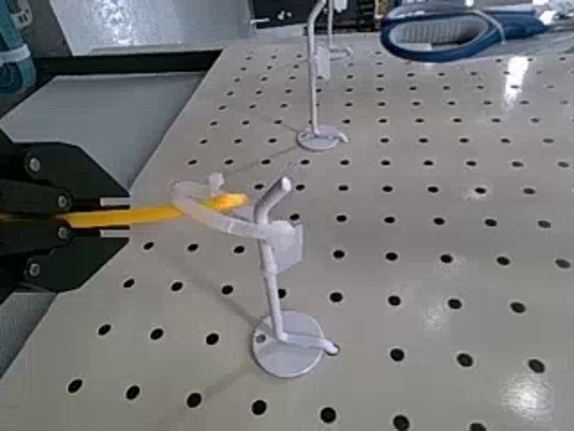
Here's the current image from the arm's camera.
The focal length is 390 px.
Q1. Is pixel (262,85) nearer to the camera than pixel (452,24), or the other way round?
(1) pixel (452,24) (2) pixel (262,85)
A1. (1) pixel (452,24)

Q2. Report the depth value at pixel (341,90).
(1) 24.2 centimetres (2) 36.3 centimetres
A2. (2) 36.3 centimetres

Q3. Depth to pixel (185,24), please.
(1) 550.9 centimetres (2) 285.2 centimetres
A3. (2) 285.2 centimetres

Q4. Range to pixel (156,316)?
(1) 33.4 centimetres (2) 11.9 centimetres (3) 20.0 centimetres (4) 7.1 centimetres
A4. (3) 20.0 centimetres

Q5. Who's closer to the camera, pixel (128,74) or pixel (517,297)?
(1) pixel (128,74) (2) pixel (517,297)
A5. (2) pixel (517,297)

Q6. Q: distance between pixel (341,90) and pixel (517,297)?
(1) 7.2 centimetres (2) 44.6 centimetres (3) 13.2 centimetres (4) 24.3 centimetres
A6. (4) 24.3 centimetres

